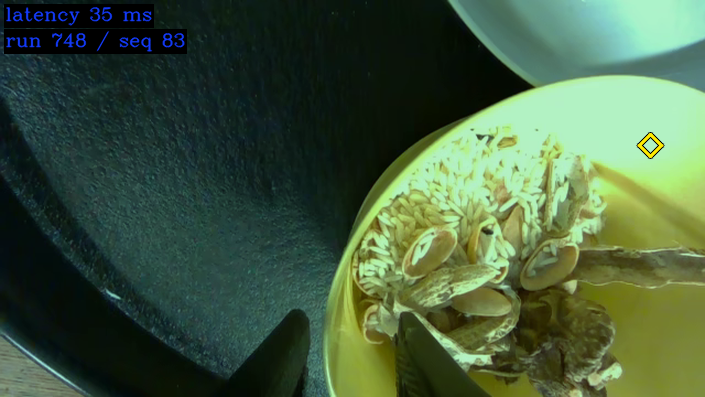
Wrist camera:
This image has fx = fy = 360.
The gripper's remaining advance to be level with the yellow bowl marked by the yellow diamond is 20 millimeters.
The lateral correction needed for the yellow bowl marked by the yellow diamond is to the right.
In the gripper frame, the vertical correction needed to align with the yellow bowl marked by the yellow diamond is 45 millimeters up.
